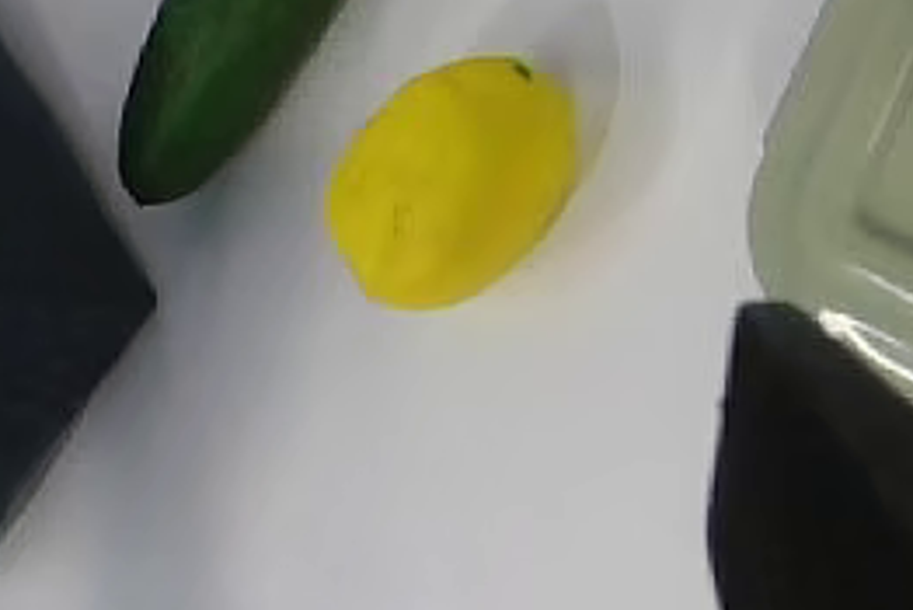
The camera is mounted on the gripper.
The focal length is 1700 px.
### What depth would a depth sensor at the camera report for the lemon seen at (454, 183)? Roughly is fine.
About 15 inches.

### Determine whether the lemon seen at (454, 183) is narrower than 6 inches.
Yep.

